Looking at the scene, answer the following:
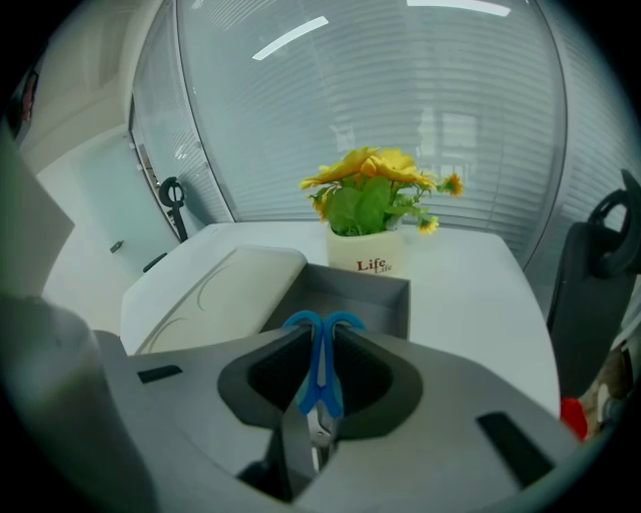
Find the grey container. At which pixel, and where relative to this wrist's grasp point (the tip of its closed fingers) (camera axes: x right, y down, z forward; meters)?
(386, 301), offset (0.084, 0.002, 0.060)

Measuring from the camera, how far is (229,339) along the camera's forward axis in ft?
0.366

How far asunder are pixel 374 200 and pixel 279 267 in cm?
12.8

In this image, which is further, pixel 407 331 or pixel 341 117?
pixel 341 117

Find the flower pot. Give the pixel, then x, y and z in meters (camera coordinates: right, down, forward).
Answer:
(366, 258), at (0.057, 0.005, 0.188)

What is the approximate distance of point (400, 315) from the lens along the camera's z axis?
5.69 inches

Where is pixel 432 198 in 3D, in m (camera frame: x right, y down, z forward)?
(0.240, -0.119, 0.273)

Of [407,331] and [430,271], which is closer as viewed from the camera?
[407,331]

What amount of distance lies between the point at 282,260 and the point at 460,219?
0.373 m

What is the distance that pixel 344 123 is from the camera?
0.258 metres

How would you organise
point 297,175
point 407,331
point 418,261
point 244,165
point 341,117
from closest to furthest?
point 407,331 → point 418,261 → point 341,117 → point 297,175 → point 244,165

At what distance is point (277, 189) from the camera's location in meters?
0.438

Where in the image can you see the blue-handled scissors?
(322, 386)

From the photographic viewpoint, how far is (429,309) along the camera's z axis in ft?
0.525

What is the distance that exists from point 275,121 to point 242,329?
0.449 meters

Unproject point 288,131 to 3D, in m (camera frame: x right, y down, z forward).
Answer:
(-0.080, -0.305, 0.313)

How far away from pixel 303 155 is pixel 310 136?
50 mm

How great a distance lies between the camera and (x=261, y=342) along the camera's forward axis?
0.074 meters

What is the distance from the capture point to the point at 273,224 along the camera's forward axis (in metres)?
0.469

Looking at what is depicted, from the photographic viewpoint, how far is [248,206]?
0.543 m
